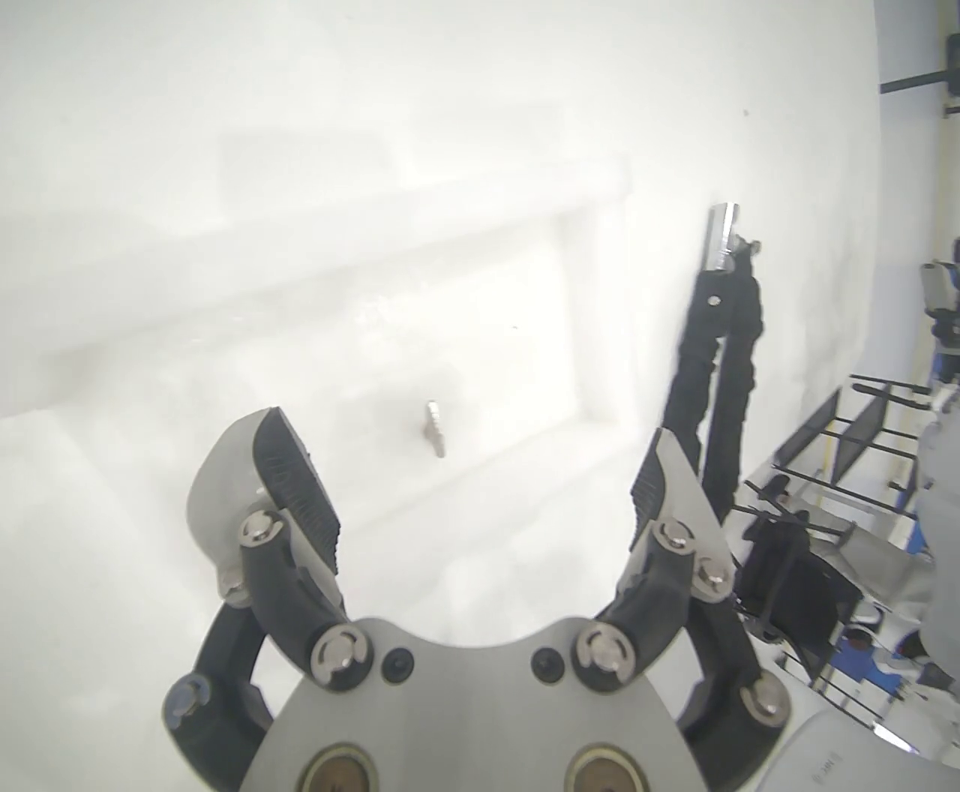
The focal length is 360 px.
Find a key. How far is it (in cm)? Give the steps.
Pixel: (435, 427)
Endpoints: (427, 402), (438, 457)
Size in the image = √((438 - 427)² + (457 - 402)²) = 56 px
Actual size ≈ 3.0 cm
Depth = focal length × actual size / size in the image = 360 × 3.0 / 56 = 19.3 cm
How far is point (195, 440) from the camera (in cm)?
13.7
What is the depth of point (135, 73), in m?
0.11
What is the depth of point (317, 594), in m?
0.07
